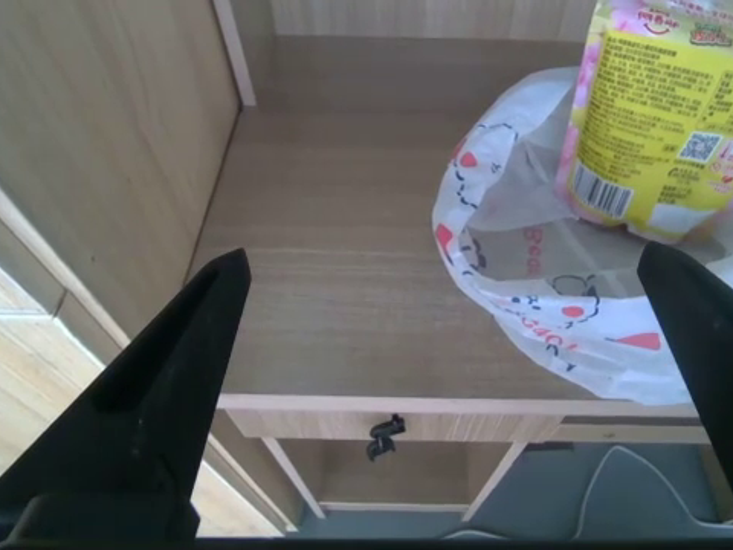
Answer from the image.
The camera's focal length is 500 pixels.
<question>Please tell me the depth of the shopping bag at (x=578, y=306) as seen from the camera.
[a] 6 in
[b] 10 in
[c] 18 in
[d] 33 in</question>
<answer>[b] 10 in</answer>
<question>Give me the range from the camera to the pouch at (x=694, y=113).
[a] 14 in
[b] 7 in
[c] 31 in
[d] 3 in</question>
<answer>[a] 14 in</answer>
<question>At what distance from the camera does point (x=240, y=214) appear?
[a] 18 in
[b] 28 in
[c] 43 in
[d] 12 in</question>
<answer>[a] 18 in</answer>
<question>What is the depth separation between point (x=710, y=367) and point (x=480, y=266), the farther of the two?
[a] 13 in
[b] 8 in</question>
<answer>[a] 13 in</answer>
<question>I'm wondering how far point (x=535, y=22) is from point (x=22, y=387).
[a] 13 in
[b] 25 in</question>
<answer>[b] 25 in</answer>
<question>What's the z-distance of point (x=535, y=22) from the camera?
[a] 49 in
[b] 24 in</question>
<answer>[b] 24 in</answer>
